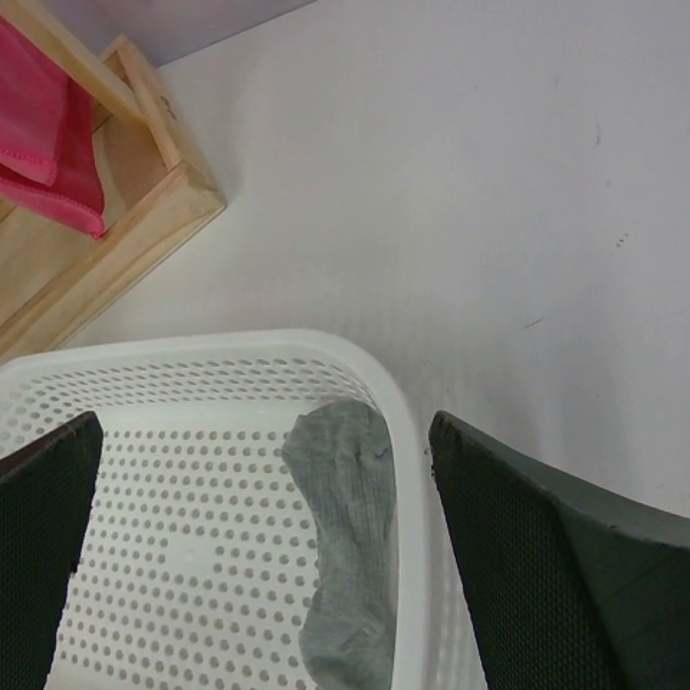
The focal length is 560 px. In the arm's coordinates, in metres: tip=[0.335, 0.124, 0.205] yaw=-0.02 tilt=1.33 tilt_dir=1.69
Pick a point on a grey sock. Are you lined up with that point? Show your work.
Grey sock: pixel (338, 459)
Where the gripper would land, going straight down: (397, 487)
Error right in the image ≈ -0.051 m
Error up in the image ≈ 0.029 m
Image right, in the arm's axes = (cos(yaw), sin(yaw)) = (cos(-0.02), sin(-0.02)) = (1.000, -0.020)
Image up, in the arm's axes = (-sin(yaw), cos(yaw)) = (0.020, 1.000)
Move = error right · image right + error up · image up = -0.051 · (1.000, -0.020) + 0.029 · (0.020, 1.000) = (-0.050, 0.030) m
Target = tip + move = (0.335, 0.124) + (-0.050, 0.030) = (0.285, 0.154) m
Length of the move = √((-0.050)² + 0.030²) = 0.058 m
Lined up (within 0.02 m)? 0.058 ≥ 0.02, so no
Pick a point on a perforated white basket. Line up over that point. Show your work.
Perforated white basket: pixel (191, 590)
Where the gripper would land, going straight down: (397, 487)
Error right in the image ≈ -0.169 m
Error up in the image ≈ -0.035 m
Image right, in the arm's axes = (cos(yaw), sin(yaw)) = (cos(-0.02), sin(-0.02)) = (1.000, -0.020)
Image up, in the arm's axes = (-sin(yaw), cos(yaw)) = (0.020, 1.000)
Move = error right · image right + error up · image up = -0.169 · (1.000, -0.020) + (-0.035) · (0.020, 1.000) = (-0.170, -0.032) m
Target = tip + move = (0.335, 0.124) + (-0.170, -0.032) = (0.165, 0.092) m
Length of the move = √((-0.170)² + (-0.032)²) = 0.173 m
Lined up before the move (within 0.02 m)? 0.173 ≥ 0.02, so no
